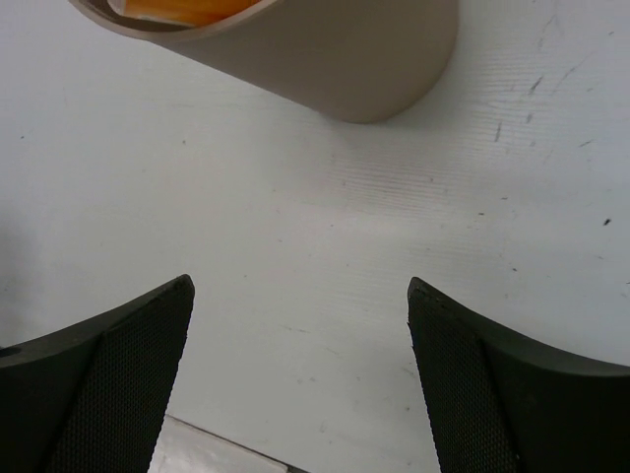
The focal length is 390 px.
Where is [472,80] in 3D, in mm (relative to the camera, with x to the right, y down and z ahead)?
(133, -138, 325)

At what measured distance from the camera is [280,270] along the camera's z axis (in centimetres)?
41.1

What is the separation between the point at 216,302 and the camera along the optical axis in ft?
1.468

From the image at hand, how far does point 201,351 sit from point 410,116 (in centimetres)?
35.0

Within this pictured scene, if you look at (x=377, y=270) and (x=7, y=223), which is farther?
(x=7, y=223)

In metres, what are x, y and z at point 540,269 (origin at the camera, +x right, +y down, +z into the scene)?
(0.188, 0.022, 0.318)

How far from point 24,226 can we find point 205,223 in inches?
13.23

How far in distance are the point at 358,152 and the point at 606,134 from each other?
0.197 metres

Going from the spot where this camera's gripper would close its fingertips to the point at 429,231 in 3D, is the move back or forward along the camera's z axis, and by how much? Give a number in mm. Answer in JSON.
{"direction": "forward", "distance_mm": 200}

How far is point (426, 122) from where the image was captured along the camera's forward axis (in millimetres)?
342

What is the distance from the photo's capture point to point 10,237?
0.588 m

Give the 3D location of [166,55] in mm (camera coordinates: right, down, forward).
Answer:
(-172, -216, 443)

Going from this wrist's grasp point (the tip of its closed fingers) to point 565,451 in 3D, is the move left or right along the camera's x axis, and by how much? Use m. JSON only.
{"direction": "right", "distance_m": 0.045}

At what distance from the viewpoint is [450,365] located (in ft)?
0.328

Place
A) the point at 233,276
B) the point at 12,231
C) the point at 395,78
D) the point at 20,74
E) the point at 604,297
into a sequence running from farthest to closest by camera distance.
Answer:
the point at 12,231 > the point at 20,74 > the point at 233,276 > the point at 604,297 > the point at 395,78

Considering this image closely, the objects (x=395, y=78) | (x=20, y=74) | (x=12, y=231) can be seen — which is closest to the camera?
(x=395, y=78)

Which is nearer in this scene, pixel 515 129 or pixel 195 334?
pixel 515 129

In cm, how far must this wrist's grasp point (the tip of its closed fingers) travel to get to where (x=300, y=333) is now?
27.1

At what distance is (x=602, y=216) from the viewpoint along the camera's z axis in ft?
0.979

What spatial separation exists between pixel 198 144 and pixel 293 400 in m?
0.305

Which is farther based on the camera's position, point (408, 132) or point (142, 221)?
point (142, 221)

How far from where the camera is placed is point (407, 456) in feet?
1.232

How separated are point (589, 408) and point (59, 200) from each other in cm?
63.2

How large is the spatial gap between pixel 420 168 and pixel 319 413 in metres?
0.271

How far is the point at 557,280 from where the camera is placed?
1.029ft

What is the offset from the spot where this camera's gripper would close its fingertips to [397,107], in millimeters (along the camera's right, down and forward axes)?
(76, -131, 179)

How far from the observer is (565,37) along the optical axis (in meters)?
0.298
